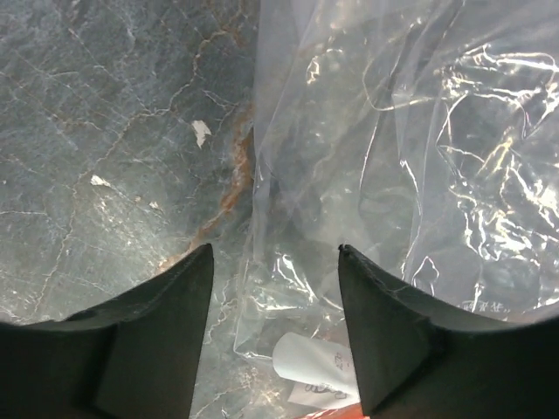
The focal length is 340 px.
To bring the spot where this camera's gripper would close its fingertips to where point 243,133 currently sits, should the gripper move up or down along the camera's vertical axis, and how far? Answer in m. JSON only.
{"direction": "up", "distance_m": 0.050}

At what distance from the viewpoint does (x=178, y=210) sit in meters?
0.153

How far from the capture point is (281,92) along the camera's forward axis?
143mm

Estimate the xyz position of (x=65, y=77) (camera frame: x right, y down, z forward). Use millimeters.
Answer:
(-81, -51, 128)

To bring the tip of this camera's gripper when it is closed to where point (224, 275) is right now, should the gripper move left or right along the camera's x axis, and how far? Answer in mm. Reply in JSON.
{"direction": "left", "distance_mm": 25}

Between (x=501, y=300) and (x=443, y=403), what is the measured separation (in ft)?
0.586

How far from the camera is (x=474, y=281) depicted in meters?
0.195

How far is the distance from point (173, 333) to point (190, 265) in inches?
1.11

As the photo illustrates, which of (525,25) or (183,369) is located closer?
(183,369)

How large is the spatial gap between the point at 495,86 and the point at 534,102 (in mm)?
24

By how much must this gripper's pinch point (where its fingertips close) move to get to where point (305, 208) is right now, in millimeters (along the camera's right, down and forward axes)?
(14, -18, 13)

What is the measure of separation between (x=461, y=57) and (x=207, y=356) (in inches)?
7.57

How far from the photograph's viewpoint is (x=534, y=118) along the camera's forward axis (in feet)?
0.543

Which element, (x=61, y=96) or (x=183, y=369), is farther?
(x=61, y=96)

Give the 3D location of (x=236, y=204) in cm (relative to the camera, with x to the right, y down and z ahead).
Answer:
(-2.0, -0.3, 15.6)

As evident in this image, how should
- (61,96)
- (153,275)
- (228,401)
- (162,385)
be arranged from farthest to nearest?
(228,401) > (153,275) > (61,96) > (162,385)

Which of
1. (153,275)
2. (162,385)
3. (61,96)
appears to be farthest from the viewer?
(153,275)

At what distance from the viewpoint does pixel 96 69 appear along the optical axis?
12.8cm

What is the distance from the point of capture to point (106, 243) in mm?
153

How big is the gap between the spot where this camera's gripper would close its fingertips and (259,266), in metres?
0.024

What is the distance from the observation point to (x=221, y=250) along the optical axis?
0.163 meters

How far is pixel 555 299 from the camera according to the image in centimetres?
21.1

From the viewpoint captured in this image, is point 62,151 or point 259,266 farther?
point 259,266

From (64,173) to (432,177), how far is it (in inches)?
6.57

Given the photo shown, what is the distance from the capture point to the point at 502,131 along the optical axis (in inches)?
6.50

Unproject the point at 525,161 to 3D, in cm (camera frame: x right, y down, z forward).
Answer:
(12.6, -2.5, 17.3)

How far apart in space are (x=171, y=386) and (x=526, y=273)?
0.679 feet
